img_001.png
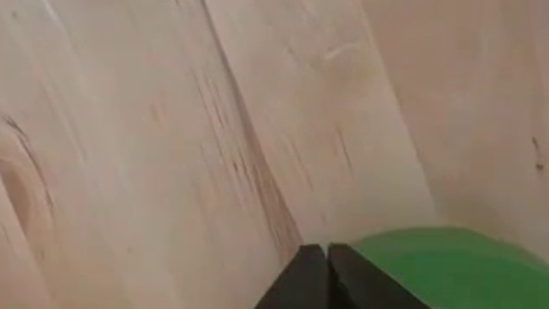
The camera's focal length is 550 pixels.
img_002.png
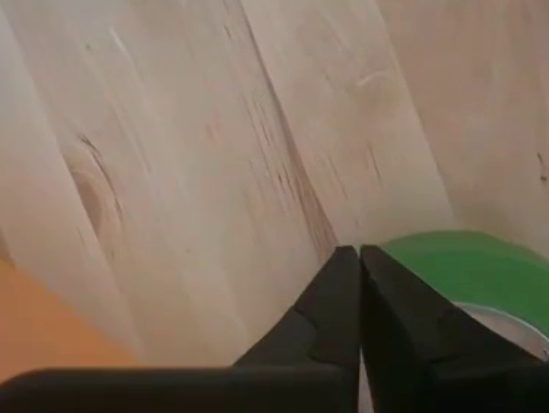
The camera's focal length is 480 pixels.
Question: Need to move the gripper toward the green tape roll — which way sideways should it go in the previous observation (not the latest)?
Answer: right

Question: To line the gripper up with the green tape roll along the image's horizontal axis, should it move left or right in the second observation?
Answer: right

